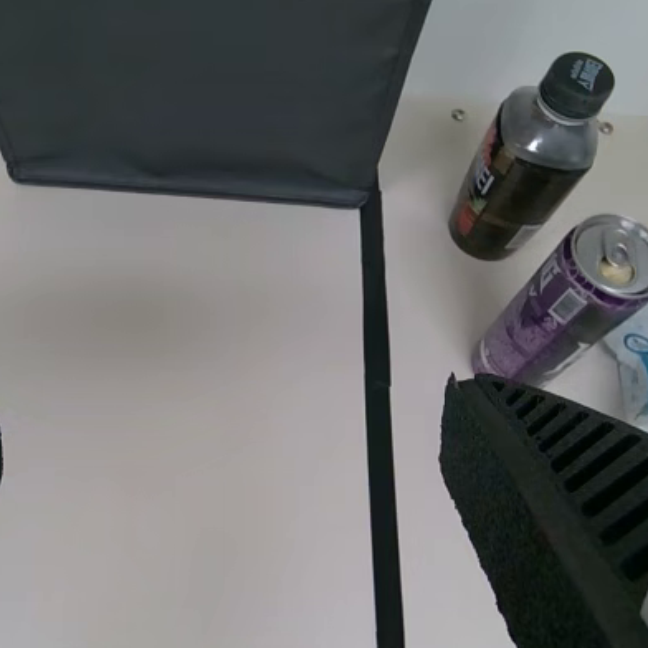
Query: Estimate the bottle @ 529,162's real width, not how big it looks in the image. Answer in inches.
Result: 2.8 inches
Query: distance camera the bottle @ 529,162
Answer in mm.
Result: 429 millimetres
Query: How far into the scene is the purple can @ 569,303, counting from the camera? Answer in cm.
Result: 36.5 centimetres
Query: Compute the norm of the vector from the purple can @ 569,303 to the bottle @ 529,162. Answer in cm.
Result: 11.7 centimetres
